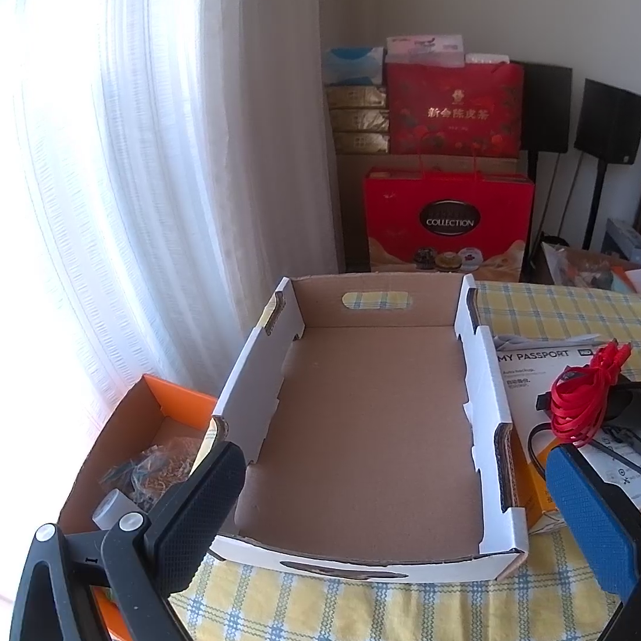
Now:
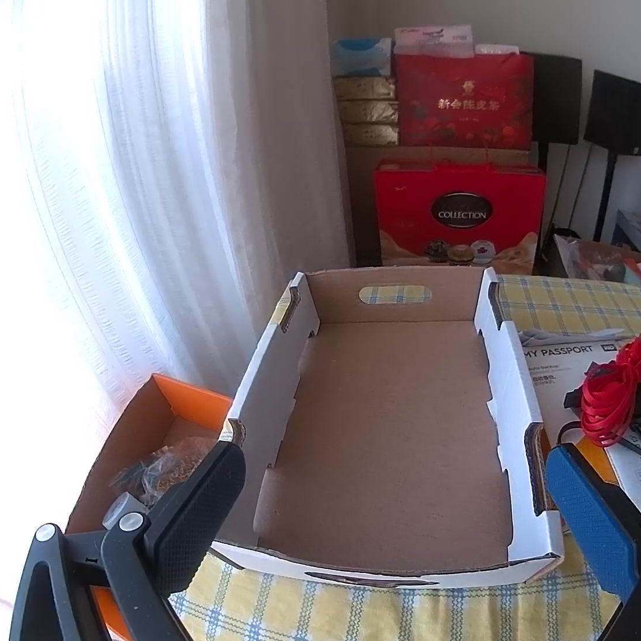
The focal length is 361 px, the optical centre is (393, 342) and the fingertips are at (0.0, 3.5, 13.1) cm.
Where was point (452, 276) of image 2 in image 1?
[433, 283]
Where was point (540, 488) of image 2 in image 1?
[508, 486]
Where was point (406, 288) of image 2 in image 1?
[389, 294]
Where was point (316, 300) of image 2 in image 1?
[301, 305]
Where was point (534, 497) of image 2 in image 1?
[501, 494]
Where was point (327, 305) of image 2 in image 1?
[311, 310]
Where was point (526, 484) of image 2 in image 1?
[495, 482]
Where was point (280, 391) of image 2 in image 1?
[264, 392]
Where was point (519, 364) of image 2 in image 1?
[491, 368]
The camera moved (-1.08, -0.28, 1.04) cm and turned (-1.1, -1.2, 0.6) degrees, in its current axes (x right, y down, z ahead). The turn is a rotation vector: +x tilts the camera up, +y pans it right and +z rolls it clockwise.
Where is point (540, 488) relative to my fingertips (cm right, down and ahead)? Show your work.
In image 1: (508, 486)
Lens distortion: too large to triangulate
Estimated depth: about 16.6 cm
Right of the camera: about 7.6 cm
Down from the camera: about 7.6 cm
From the fingertips = (right, down, depth) - fingertips = (7.6, 7.6, 16.6) - (0.0, 3.5, 13.1) = (7.6, 4.1, 3.5) cm
Between the fingers? no
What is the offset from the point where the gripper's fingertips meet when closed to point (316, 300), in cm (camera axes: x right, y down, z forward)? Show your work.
In image 1: (301, 305)
Lens distortion: small
With the camera's turn undone = (301, 305) rotated by (1.1, 1.2, -0.6) degrees = (308, 299)
Parallax in x = 308 - 316 = -8 px, too small to triangulate
Estimated depth: about 34.5 cm
Right of the camera: about -7.5 cm
Down from the camera: about -4.1 cm
From the fingertips = (right, down, depth) - fingertips = (-7.5, -4.1, 34.5) - (0.0, 3.5, 13.1) = (-7.5, -7.6, 21.4) cm
Between the fingers? no
